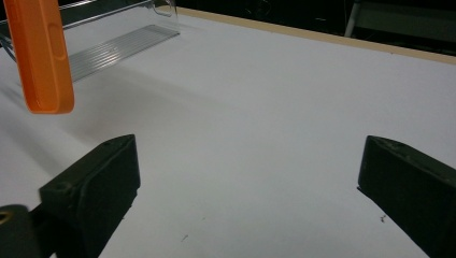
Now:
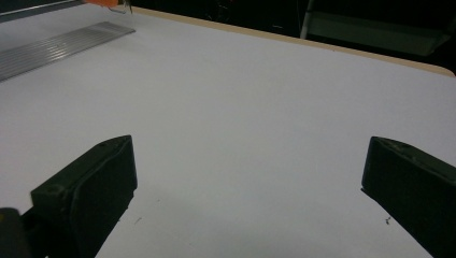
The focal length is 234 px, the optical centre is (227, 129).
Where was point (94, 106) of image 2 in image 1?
[142, 113]
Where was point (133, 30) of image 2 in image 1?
[178, 33]
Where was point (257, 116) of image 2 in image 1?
[304, 128]
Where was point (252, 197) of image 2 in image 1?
[298, 219]
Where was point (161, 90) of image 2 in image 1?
[205, 97]
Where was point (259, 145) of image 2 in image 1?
[306, 161]
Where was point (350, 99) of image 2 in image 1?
[410, 111]
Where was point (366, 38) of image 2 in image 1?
[425, 29]
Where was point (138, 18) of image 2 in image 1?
[182, 20]
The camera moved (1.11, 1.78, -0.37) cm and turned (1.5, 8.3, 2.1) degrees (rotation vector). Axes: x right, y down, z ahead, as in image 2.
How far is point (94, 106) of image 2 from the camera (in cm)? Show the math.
In image 1: (142, 113)
Lens distortion: small
Corrected for the turn = (142, 113) rotated by (-1.5, -8.3, -2.1) degrees = (101, 122)
Disparity in y = 122 − 106 = 16 px
Pixels from centre = 122 − 129 = -7 px
Depth = (focal length × move down − pixels from centre × move ahead) ÷ disparity = (234 × 1.78 − (-7) × (-0.37)) ÷ 16 = (416.52 − 2.59) ÷ 16 = 413.93 ÷ 16 = 25.9 cm
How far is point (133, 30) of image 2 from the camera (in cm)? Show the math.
In image 1: (178, 33)
Lens distortion: small
Corrected for the turn = (178, 33) rotated by (-1.5, -8.3, -2.1) degrees = (138, 39)
Disparity in y = 39 − 30 = 9 px, too small to triangulate
Depth by eye ≈ 44.5 cm
